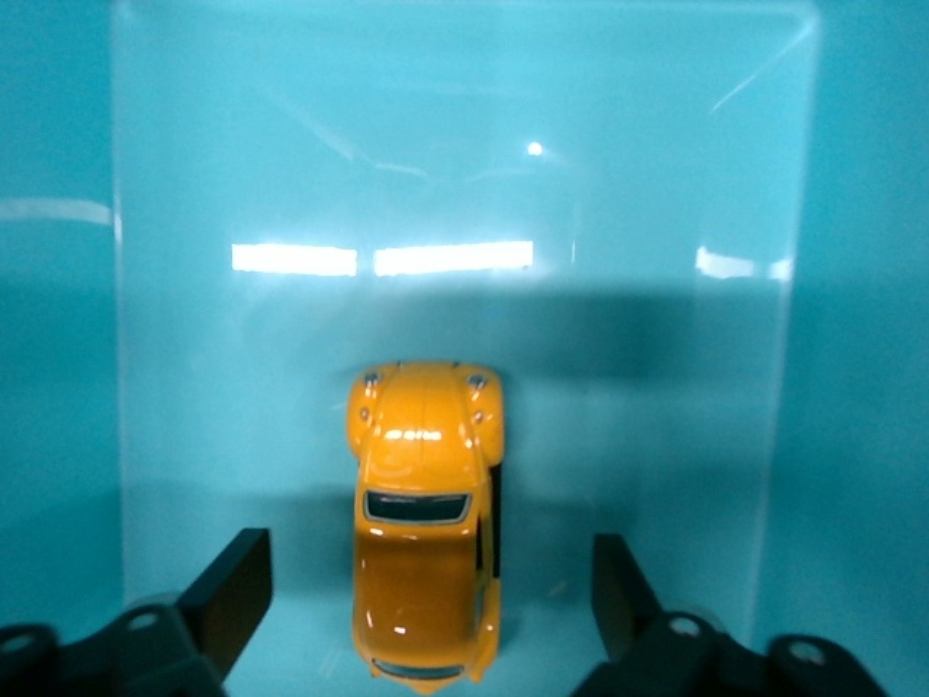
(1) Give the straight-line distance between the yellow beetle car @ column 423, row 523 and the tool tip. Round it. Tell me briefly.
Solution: Estimated at 0.02 m.
